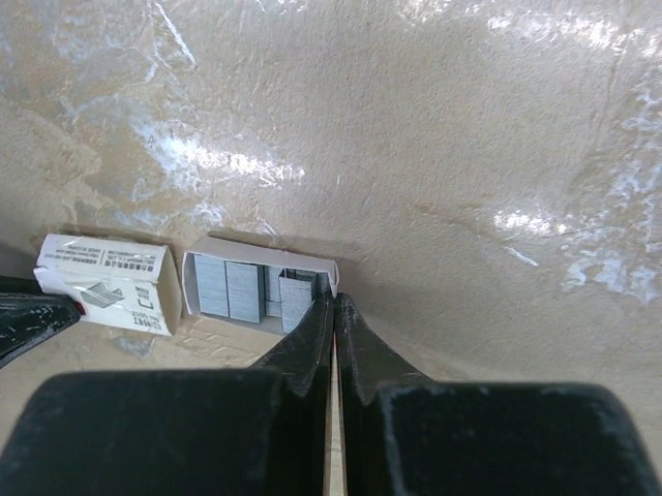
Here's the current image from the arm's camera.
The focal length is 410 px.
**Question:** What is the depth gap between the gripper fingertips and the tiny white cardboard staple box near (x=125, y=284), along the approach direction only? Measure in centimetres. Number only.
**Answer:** 0.9

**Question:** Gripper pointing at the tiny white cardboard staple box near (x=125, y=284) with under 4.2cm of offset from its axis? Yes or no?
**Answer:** no

